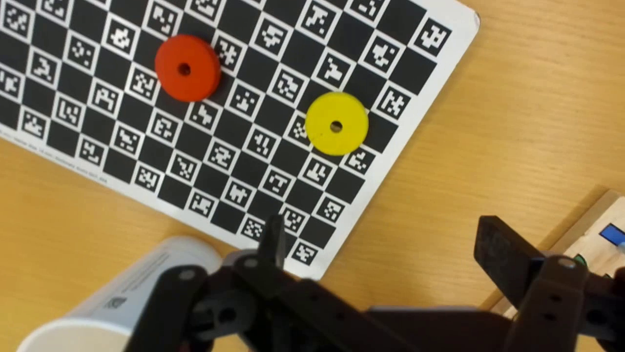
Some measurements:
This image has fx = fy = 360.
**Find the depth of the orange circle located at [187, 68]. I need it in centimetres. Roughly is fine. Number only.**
21

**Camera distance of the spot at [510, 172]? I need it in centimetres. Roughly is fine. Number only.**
24

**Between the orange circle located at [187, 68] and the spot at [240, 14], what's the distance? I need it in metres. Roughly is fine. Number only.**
0.04

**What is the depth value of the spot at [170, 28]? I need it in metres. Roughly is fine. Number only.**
0.21

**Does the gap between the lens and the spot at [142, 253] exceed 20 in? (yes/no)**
No.

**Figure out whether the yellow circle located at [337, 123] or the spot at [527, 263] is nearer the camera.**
spot at [527, 263]

